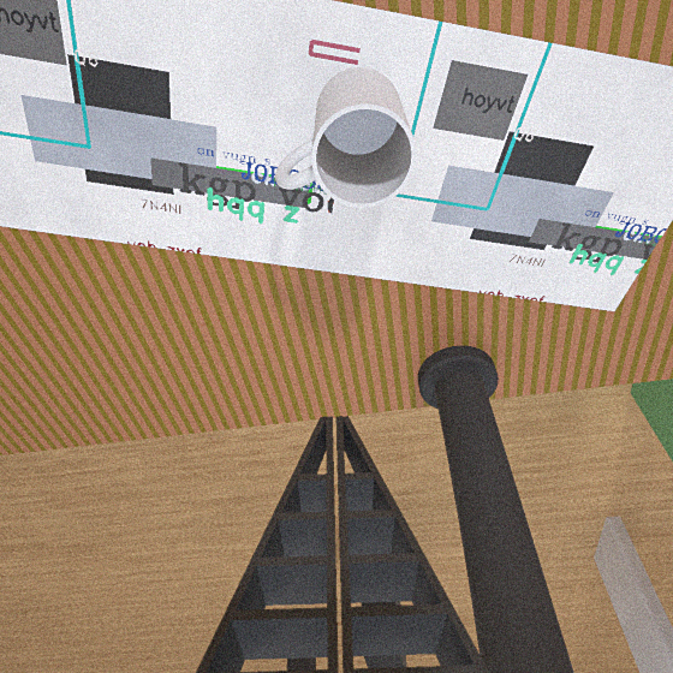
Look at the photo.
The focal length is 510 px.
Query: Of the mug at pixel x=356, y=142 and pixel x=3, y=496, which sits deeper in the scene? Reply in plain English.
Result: Probably pixel x=3, y=496.
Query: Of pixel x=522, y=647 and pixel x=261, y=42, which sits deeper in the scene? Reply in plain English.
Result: Probably pixel x=261, y=42.
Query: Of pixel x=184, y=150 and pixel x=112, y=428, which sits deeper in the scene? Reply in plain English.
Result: Probably pixel x=112, y=428.
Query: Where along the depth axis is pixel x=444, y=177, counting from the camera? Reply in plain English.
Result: 450 millimetres, roughly.
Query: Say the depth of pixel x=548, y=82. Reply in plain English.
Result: Maybe 401 millimetres.
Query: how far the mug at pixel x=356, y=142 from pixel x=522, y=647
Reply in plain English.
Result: Straight line: 383 millimetres.
